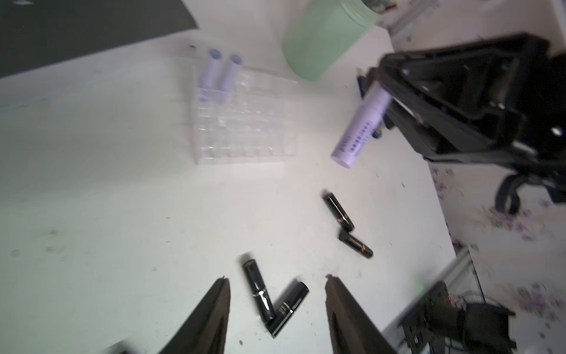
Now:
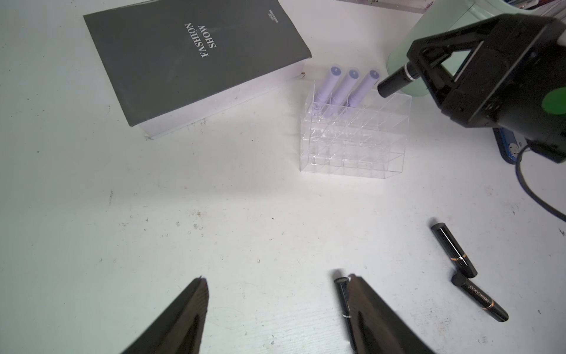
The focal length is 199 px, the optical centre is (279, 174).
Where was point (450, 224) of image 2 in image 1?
[336, 192]
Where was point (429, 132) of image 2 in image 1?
[320, 114]
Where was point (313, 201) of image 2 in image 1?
[215, 191]
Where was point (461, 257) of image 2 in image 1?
[344, 217]
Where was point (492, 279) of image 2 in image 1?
[364, 229]
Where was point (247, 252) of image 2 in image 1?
[137, 262]
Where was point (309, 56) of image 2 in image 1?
[195, 27]
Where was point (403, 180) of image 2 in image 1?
[301, 159]
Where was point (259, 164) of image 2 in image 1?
[143, 156]
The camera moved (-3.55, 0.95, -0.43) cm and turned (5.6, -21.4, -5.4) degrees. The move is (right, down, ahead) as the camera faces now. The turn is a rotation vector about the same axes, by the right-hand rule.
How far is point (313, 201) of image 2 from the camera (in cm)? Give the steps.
Same point in image 1: (215, 191)
Lens distortion: small
Corrected for the turn = (215, 191) rotated by (-5.6, 21.4, 5.4) degrees = (289, 207)
Parallax in x = 289 - 313 = -24 px
Pixels from centre = 289 - 279 = 10 px
Depth = (focal length * move right - pixels from centre * move ahead) / parallax = (199 * (-3.55) - 10 * (-0.43)) / (-24) = (-706.45 - (-4.3)) / (-24) = -702.15 / (-24) = 29.3 cm
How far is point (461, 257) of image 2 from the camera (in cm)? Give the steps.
Same point in image 1: (344, 217)
Lens distortion: small
Corrected for the turn = (344, 217) rotated by (-5.6, 21.4, 5.4) degrees = (440, 262)
Parallax in x = 440 - 461 = -21 px
Pixels from centre = 440 - 279 = 161 px
Depth = (focal length * move right - pixels from centre * move ahead) / parallax = (199 * (-3.55) - 161 * (-0.43)) / (-21) = (-706.45 - (-69.23)) / (-21) = -637.22 / (-21) = 30.3 cm
